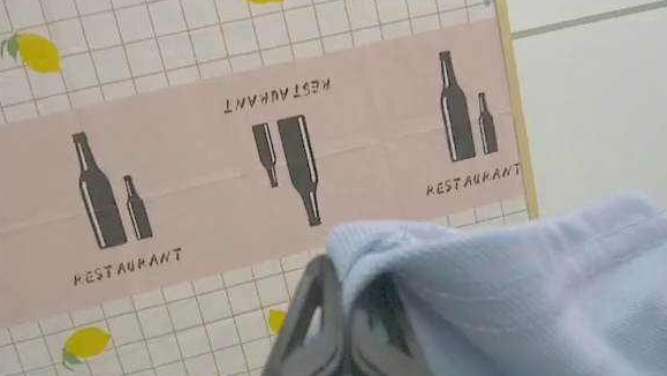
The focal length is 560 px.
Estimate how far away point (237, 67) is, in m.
0.860
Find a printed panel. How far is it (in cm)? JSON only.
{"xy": [50, 125], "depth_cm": 82.9}
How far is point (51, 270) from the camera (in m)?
0.869
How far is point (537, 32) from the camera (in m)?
1.122
